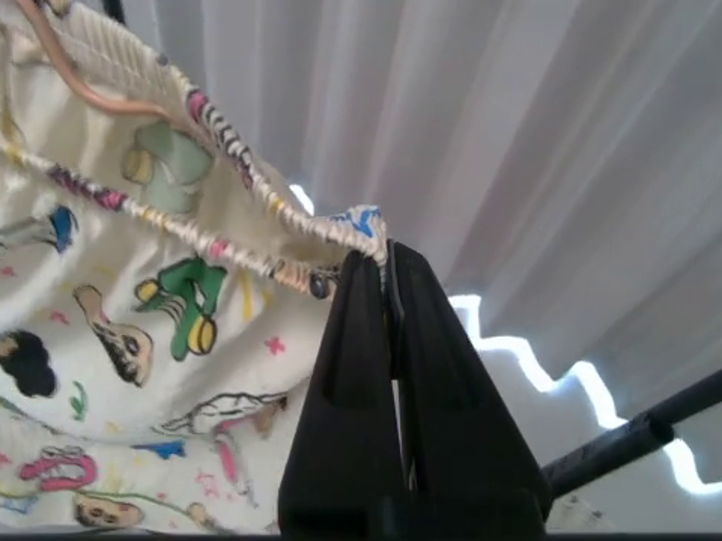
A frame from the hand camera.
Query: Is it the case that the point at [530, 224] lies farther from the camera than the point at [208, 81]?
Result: No.
